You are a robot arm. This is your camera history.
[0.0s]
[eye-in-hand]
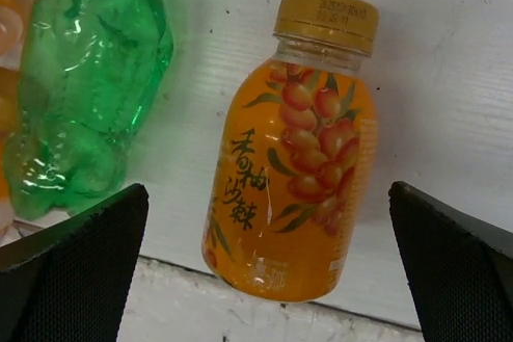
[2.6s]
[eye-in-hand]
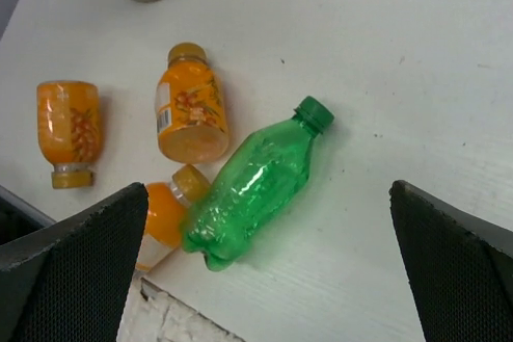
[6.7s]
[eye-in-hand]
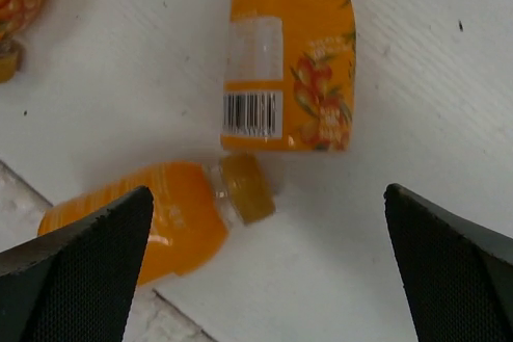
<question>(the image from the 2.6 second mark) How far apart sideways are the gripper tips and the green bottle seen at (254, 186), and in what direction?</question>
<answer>0.5 inches left or so.</answer>
